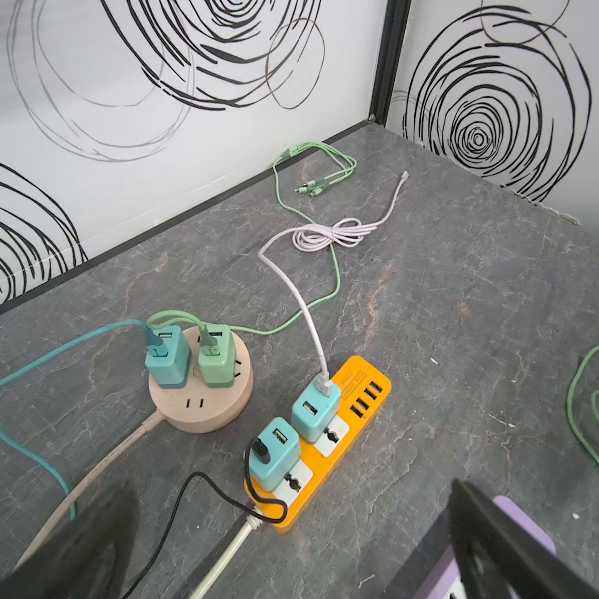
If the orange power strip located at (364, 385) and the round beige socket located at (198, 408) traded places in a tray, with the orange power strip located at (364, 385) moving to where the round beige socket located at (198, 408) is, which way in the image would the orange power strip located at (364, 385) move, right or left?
left
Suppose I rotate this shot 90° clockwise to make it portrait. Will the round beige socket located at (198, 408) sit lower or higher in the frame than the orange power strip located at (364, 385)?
higher
